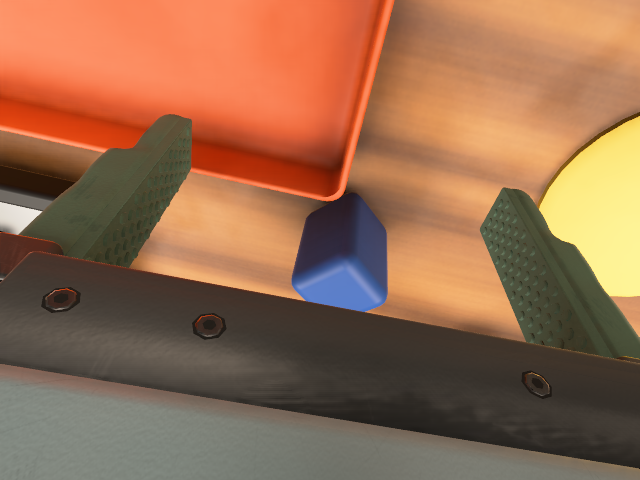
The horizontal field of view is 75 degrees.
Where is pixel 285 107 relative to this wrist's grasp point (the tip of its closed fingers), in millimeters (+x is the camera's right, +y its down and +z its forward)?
(-24, -35, 31)

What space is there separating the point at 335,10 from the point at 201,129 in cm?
7.9

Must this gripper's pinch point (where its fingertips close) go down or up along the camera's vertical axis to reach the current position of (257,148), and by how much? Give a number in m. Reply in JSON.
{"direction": "up", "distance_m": 0.020}

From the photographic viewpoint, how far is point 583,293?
10.6 cm

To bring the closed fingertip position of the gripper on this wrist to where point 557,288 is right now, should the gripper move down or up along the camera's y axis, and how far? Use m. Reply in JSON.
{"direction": "down", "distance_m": 0.035}

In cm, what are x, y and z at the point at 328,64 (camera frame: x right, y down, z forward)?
(0.3, -7.1, 16.8)

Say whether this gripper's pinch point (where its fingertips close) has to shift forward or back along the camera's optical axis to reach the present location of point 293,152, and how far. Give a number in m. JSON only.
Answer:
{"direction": "forward", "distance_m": 0.044}

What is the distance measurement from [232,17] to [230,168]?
5.9 cm

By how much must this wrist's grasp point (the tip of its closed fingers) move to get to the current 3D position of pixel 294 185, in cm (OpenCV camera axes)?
(-2.0, -0.1, 2.8)

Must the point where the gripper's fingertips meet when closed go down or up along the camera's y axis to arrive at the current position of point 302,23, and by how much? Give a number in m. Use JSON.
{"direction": "up", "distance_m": 0.061}

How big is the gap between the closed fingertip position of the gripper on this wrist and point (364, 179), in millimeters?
55

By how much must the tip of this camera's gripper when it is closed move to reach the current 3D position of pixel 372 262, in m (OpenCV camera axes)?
(0.013, 0.032, 0.029)

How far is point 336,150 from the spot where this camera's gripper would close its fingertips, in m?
0.045

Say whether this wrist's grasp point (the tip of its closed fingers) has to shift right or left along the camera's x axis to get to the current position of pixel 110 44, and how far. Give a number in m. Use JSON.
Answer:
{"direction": "left", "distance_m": 0.097}

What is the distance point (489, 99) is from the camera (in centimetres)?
17.3

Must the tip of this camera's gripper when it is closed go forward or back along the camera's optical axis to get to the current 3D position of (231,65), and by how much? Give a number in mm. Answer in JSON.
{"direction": "forward", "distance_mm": 22}

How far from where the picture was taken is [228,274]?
0.840 feet

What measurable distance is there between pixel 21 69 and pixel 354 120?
15.1cm

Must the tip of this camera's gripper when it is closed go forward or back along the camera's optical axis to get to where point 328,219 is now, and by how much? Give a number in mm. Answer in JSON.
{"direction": "forward", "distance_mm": 45}

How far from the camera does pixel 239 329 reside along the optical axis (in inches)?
2.39
